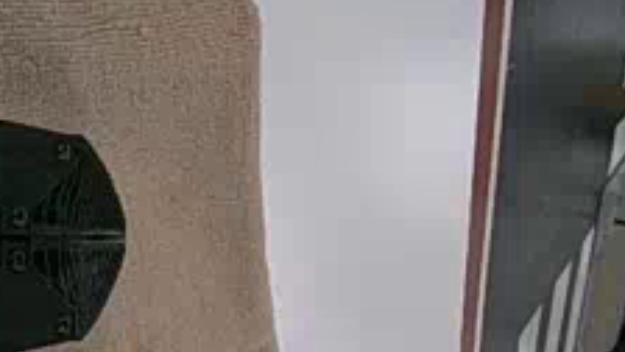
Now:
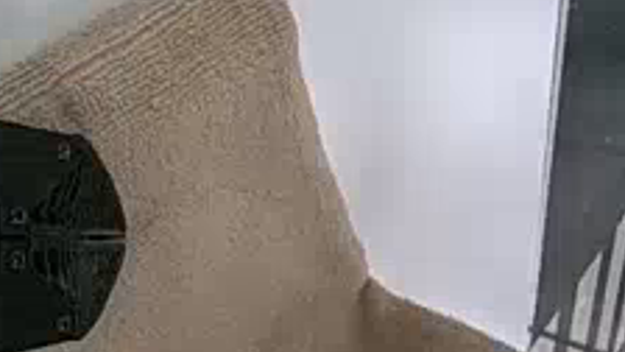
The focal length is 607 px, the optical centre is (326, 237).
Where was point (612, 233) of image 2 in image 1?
[551, 288]
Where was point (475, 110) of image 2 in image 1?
[403, 194]
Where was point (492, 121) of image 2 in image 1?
[418, 203]
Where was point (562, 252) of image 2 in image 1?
[503, 308]
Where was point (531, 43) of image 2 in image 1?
[453, 136]
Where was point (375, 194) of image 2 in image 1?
[313, 269]
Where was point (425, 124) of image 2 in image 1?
[358, 209]
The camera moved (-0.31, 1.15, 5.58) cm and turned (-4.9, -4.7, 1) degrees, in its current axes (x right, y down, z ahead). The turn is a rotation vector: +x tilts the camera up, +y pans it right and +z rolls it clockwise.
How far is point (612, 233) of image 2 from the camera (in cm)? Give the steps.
In image 1: (551, 288)
Lens distortion: small
Without the rotation = (551, 288) rotated by (4.9, 4.7, -1) degrees = (609, 232)
Disparity in x = 609 - 612 = -3 px, too small to triangulate
Estimated depth ~ 493.7 cm
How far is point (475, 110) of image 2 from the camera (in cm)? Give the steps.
In image 1: (403, 194)
Lens distortion: small
Without the rotation = (403, 194) rotated by (4.9, 4.7, -1) degrees = (454, 139)
Disparity in y = 139 - 110 = 29 px
Pixels from centre = 139 - 237 = -98 px
Depth = (focal length * move down - pixels from centre * move ahead) / disparity = (607 * 1.15 - (-98) * 5.58) / 29 = (698.05 - (-546.84)) / 29 = 1244.89 / 29 = 42.9 cm
